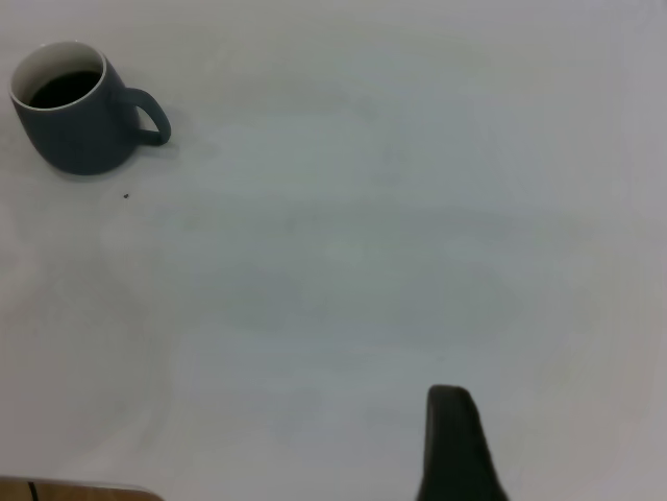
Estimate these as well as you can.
The depth of the spot at pixel x=322, y=216 exceeds that of the spot at pixel x=406, y=422 by four inches.
Seen from the camera, the spot at pixel x=561, y=212 lies at a depth of twenty-two inches.
A string stretched from the spot at pixel x=107, y=46 to the spot at pixel x=406, y=422 would measure nineteen inches.
Seen from the camera, the spot at pixel x=377, y=388 lies at a depth of nineteen inches.
Measured point to point, the spot at pixel x=377, y=388 and the spot at pixel x=561, y=212 are nine inches apart.
The spot at pixel x=107, y=46 appears at a camera distance of twenty-six inches.
Seen from the camera, the spot at pixel x=547, y=18 lies at a depth of twenty-seven inches.
distance from the spot at pixel x=363, y=16 to the spot at pixel x=322, y=216 is roughly ten inches
